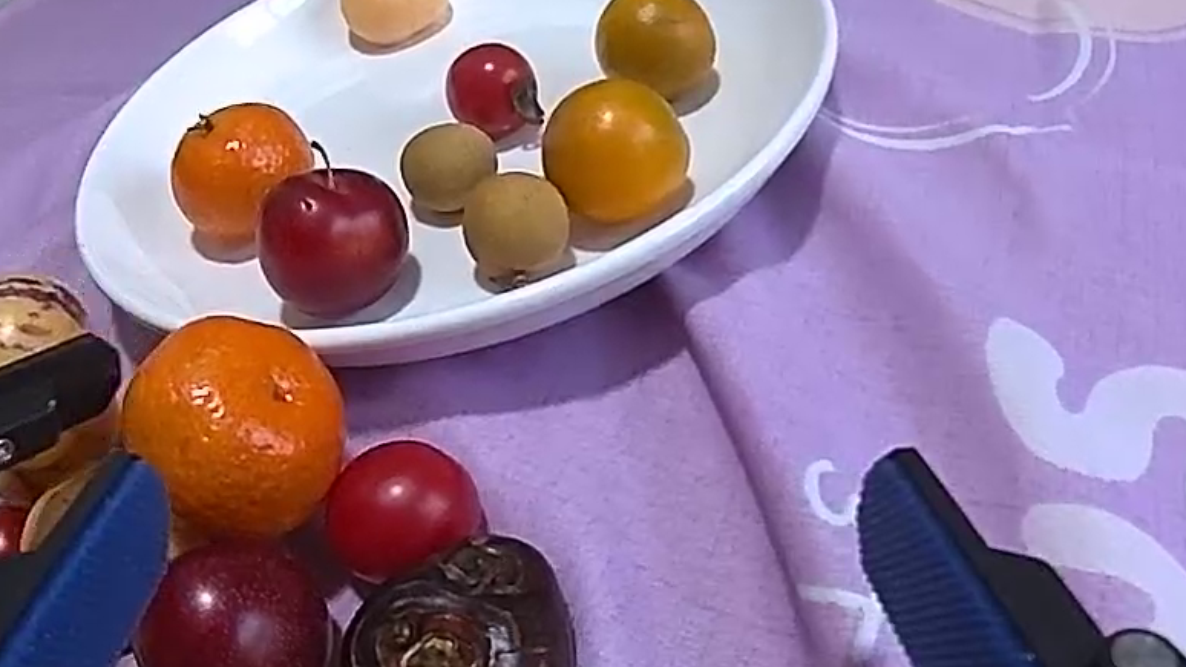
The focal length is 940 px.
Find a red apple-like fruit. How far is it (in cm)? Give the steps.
Location: (334, 229)
Opposite edges: (258, 226), (404, 258)
Size in pixels = √((404 − 258)² + (258 − 226)²) = 149 px
Actual size ≈ 3.9 cm
Depth = focal length × actual size ÷ size in pixels = 940 × 3.9 ÷ 149 = 24.6 cm
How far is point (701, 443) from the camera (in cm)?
20.4
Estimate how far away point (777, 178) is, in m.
0.26
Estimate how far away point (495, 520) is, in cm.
19.8
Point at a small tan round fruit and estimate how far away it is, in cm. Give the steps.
Location: (512, 215)
Opposite edges: (469, 249), (564, 201)
Size in pixels = √((564 − 469)² + (249 − 201)²) = 106 px
Actual size ≈ 2.7 cm
Depth = focal length × actual size ÷ size in pixels = 940 × 2.7 ÷ 106 = 23.9 cm
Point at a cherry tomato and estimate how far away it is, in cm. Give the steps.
Location: (402, 505)
Opposite edges: (327, 540), (467, 470)
Size in pixels = √((467 − 327)² + (540 − 470)²) = 157 px
Actual size ≈ 3.3 cm
Depth = focal length × actual size ÷ size in pixels = 940 × 3.3 ÷ 157 = 19.8 cm
